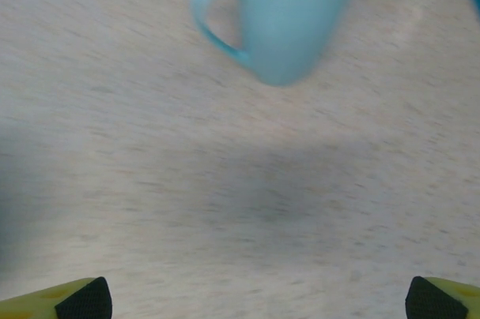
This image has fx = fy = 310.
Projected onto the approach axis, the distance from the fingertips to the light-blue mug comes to 163mm.
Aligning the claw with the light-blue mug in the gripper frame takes 21mm to the right and 75mm up.
